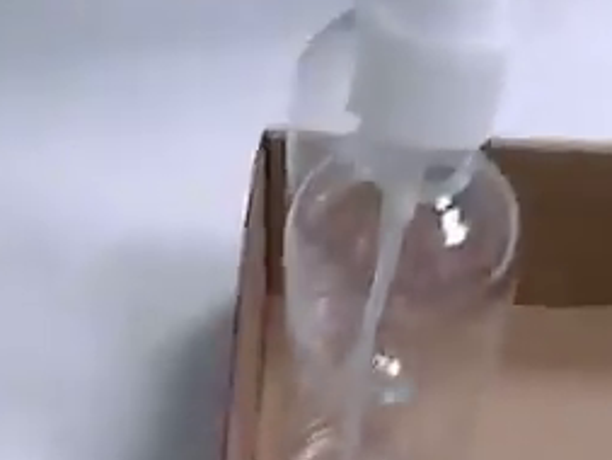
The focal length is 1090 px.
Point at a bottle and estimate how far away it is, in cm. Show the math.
Location: (402, 223)
Edge pixels: (297, 190), (517, 205)
Size in the image = sqrt((517 - 297)^2 + (205 - 190)^2) = 221 px
True size: about 4.2 cm
Distance from the camera = focal length * true size / size in the image = 1090 * 4.2 / 221 = 20.7 cm
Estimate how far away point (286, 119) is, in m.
0.353
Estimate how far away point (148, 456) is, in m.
0.264
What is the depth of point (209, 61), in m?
0.372
